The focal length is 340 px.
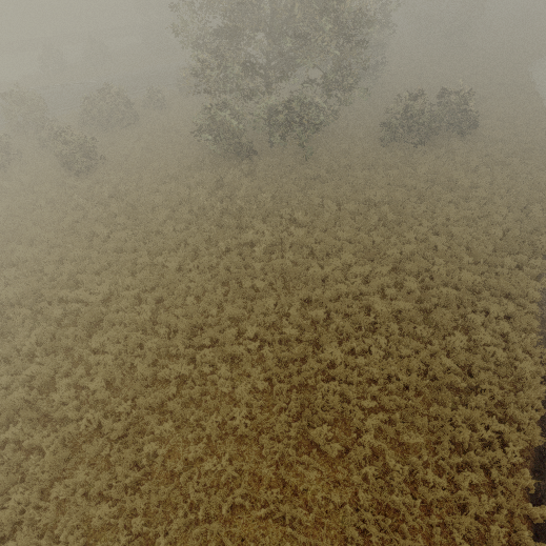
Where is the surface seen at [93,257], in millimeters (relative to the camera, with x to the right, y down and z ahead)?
(-8761, -764, 16204)

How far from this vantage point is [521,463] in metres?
9.78

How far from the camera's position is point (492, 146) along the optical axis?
24115mm

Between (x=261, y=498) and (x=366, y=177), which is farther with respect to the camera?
(x=366, y=177)

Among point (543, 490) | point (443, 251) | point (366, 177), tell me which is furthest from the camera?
point (366, 177)

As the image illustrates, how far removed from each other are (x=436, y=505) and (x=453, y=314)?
6952 mm

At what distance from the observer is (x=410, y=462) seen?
9.71 metres

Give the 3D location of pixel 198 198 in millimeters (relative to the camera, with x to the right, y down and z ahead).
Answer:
(-4320, -4292, 19304)

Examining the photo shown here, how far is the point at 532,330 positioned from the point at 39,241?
2274cm

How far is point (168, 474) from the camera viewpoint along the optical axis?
964cm

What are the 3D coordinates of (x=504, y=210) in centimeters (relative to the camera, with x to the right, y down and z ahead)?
(1220, -327, 1803)

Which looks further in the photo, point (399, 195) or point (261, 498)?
point (399, 195)

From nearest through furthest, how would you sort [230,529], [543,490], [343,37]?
[230,529] → [543,490] → [343,37]

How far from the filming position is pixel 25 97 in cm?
2555

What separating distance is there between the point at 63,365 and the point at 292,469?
890cm

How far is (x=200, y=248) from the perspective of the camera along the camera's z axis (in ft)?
54.4

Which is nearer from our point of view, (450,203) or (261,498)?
(261,498)

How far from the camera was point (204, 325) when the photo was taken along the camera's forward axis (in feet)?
44.3

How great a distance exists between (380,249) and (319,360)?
706 cm

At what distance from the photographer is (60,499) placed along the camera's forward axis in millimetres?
9160
